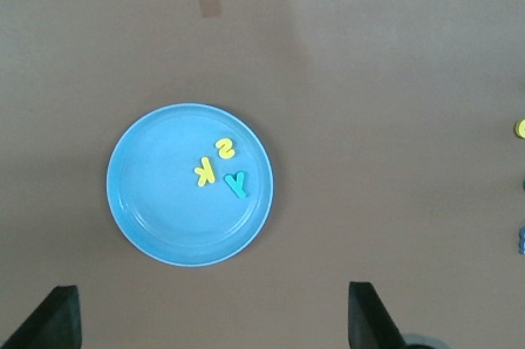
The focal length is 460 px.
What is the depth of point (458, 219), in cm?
57.1
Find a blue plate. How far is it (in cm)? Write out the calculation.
Position in the image: (190, 212)
Edges: (107, 185), (272, 185)
Apparent size = 272 − 107 = 165 px
Physical size ≈ 19.7 cm
Depth = focal length × physical size / apparent size = 460 × 19.7 / 165 = 54.9 cm
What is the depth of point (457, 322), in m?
0.58
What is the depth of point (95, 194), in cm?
56.3
